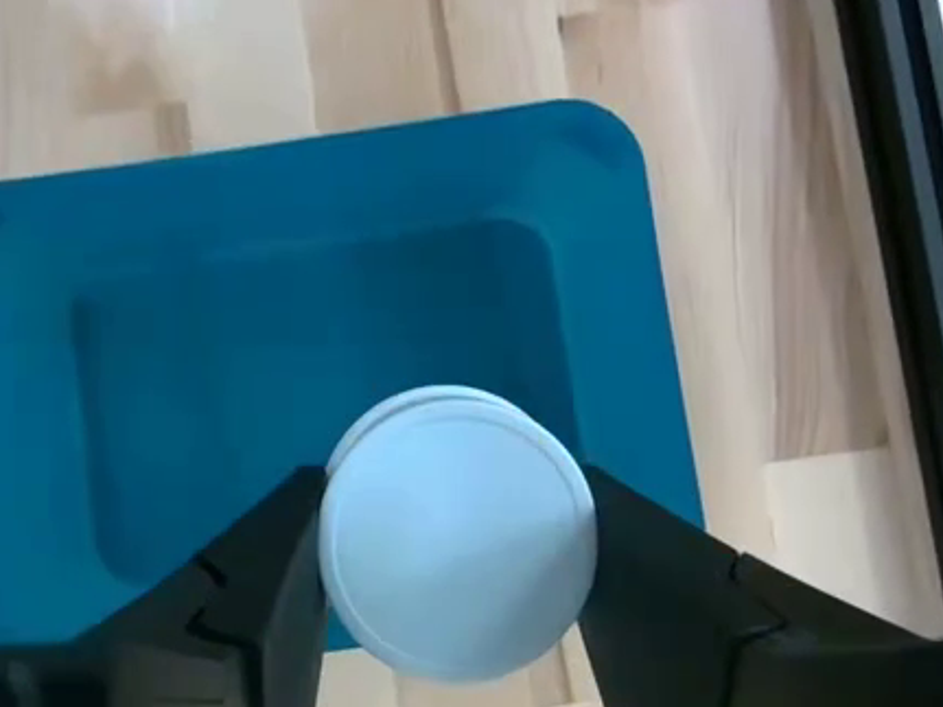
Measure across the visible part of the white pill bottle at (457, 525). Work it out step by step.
Actual span ≈ 3.8 cm
Endpoints: (457, 386), (457, 681)
Span in pixels = 681 - 386 = 295 px
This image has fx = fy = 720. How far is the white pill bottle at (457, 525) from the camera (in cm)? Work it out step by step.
Depth = focal length * actual span / span in pixels = 720 * 3.8 / 295 = 9.3 cm
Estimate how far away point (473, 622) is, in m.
0.092
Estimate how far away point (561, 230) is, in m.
0.239
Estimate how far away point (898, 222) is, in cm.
24.2
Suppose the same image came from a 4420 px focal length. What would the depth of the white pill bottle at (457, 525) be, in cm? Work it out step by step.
Depth = focal length * actual span / span in pixels = 4420 * 3.8 / 295 = 56.9 cm
